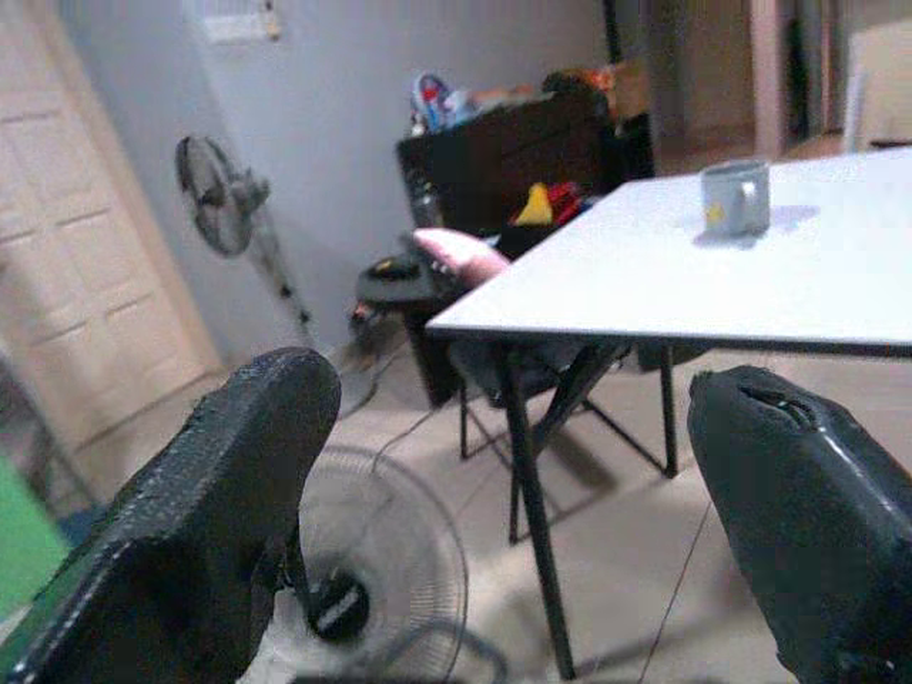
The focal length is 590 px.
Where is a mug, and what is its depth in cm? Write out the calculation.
Pixel: (736, 185)
Endpoints: (734, 161), (734, 234)
Size in pixels = 234 - 161 = 73 px
True size ≈ 9.4 cm
Distance = focal length · true size / size in pixels = 590 · 9.4 / 73 = 76.0 cm
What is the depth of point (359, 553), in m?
0.878
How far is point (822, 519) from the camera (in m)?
0.068
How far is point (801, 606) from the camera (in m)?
0.073
